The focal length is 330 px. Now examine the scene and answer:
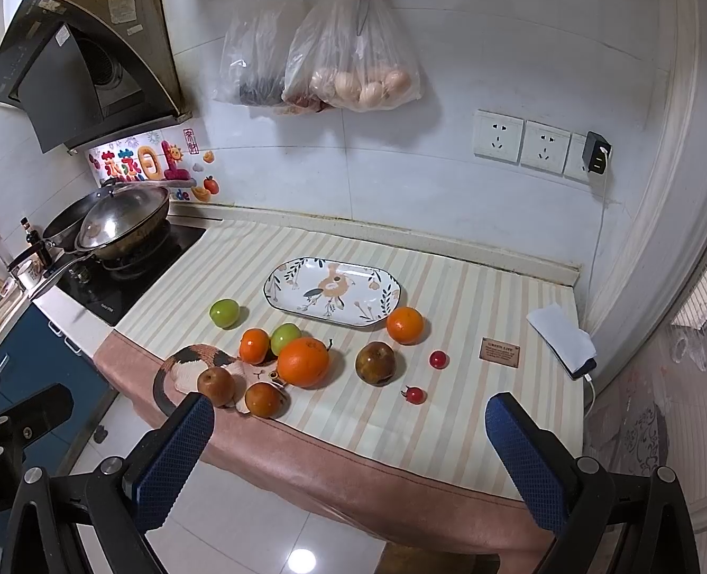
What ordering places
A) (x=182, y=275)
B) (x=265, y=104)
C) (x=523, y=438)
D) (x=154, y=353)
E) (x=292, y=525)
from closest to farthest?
(x=523, y=438) → (x=265, y=104) → (x=154, y=353) → (x=182, y=275) → (x=292, y=525)

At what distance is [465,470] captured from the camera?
0.400 meters

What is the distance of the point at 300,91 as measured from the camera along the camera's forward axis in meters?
0.497

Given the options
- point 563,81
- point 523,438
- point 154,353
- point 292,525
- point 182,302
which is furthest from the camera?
point 292,525

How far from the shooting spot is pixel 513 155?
53.3 centimetres

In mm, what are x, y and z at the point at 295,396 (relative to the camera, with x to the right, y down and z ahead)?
(-96, 179, 514)

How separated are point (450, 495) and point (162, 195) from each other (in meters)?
0.975

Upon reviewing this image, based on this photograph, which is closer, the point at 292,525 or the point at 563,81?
the point at 563,81

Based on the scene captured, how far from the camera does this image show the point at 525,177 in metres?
0.555

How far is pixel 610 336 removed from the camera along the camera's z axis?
52.5cm

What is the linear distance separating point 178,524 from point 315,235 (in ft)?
4.089

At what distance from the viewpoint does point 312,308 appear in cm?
64.4

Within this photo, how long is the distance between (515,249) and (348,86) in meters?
0.488

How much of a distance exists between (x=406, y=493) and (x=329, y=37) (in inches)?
28.26

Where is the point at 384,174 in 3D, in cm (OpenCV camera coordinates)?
(6.8, -24.4, 68.0)

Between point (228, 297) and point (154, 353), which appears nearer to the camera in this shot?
point (154, 353)

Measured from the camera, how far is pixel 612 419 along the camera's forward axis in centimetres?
59.7

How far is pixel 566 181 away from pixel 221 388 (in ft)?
2.391

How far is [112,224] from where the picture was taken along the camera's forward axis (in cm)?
68.0

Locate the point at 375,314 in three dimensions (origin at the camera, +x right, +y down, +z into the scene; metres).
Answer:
(0.041, 0.053, 0.621)

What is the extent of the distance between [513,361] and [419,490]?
28.4cm

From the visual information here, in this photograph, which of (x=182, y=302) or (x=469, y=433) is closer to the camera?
(x=469, y=433)

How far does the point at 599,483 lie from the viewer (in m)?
0.056
